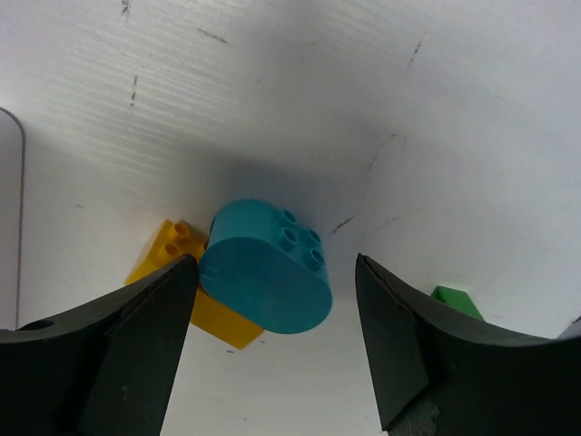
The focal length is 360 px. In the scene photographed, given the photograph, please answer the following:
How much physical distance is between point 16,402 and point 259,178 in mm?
118

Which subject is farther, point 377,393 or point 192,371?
point 192,371

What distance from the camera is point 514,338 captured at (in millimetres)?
65

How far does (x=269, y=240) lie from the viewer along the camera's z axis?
140mm

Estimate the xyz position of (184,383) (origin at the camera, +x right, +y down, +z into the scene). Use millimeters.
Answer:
(-70, 107, 235)

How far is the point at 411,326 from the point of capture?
0.080m

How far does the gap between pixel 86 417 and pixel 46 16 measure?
132mm

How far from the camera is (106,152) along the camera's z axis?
5.93 inches

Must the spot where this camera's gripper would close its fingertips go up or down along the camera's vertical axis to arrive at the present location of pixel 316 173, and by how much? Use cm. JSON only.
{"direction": "up", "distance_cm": 3.9}

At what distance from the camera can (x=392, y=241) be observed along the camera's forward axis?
7.09 inches

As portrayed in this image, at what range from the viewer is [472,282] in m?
0.197

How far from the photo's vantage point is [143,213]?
0.548ft

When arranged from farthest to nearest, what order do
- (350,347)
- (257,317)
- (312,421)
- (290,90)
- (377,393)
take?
1. (312,421)
2. (350,347)
3. (257,317)
4. (290,90)
5. (377,393)

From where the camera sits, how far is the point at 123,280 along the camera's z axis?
18.7 centimetres

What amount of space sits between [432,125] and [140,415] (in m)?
0.147

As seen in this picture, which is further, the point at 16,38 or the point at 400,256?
the point at 400,256

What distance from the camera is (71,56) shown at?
13.1 cm

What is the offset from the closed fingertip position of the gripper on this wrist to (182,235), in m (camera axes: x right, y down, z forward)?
(-0.041, -0.011, 0.006)

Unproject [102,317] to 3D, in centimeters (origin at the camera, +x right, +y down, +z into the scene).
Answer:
(-4.3, 2.2, 8.1)

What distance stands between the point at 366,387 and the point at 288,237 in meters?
0.152

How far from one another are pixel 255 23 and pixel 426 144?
85 mm

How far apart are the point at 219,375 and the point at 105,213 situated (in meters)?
0.130

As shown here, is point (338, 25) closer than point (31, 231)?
Yes

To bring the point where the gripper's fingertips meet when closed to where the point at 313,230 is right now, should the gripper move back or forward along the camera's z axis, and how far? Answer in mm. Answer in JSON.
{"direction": "forward", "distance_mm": 26}

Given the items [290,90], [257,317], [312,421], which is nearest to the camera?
[290,90]

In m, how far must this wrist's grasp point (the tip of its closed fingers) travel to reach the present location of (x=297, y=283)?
0.013

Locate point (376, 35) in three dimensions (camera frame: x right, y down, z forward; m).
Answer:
(0.032, -0.069, 0.131)
